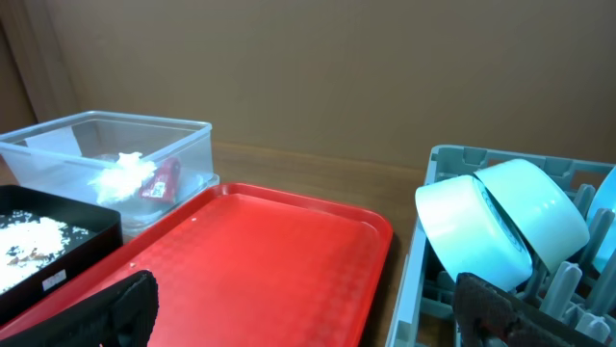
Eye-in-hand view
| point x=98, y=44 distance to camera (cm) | 79.6 |
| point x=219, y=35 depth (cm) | 65.9 |
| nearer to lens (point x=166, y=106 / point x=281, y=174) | point x=281, y=174 |
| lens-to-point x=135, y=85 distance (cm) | 80.5 |
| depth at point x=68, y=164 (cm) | 43.1 |
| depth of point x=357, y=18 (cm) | 54.8 |
